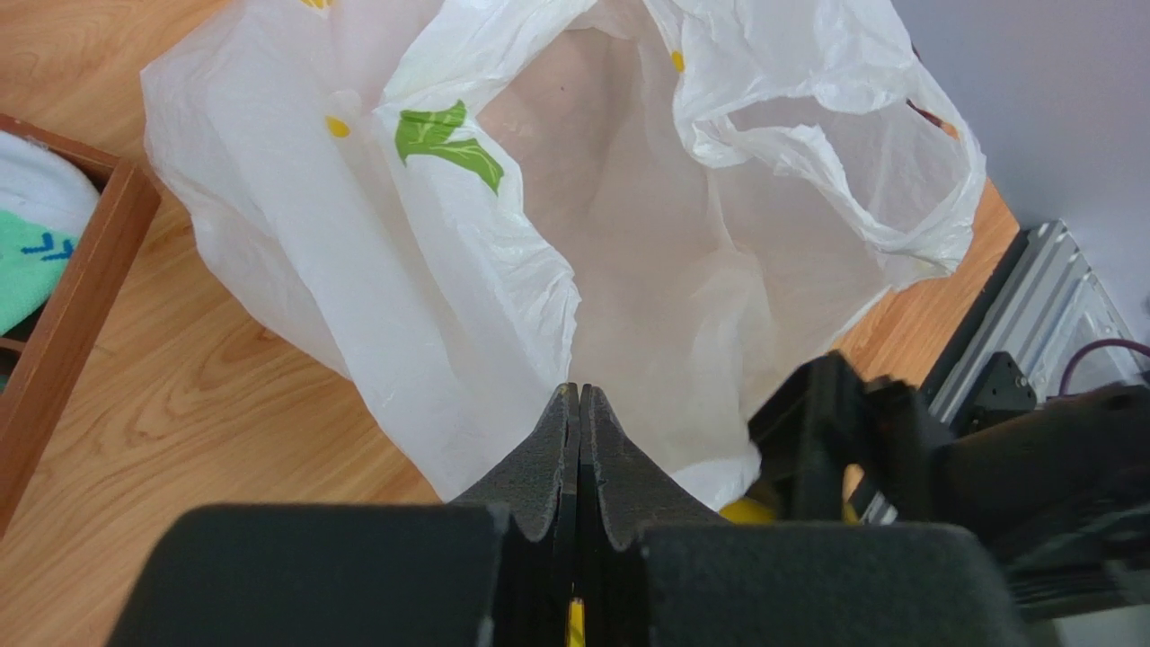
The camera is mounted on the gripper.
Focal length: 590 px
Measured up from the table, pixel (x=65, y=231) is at 2.9 centimetres.
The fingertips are 21.8 centimetres off the table.
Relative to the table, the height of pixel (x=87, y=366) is 0.0 centimetres.
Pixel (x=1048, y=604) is 24.9 centimetres above the table.
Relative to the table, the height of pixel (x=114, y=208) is 4.8 centimetres.
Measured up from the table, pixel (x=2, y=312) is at 4.6 centimetres.
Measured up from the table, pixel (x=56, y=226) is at 2.8 centimetres.
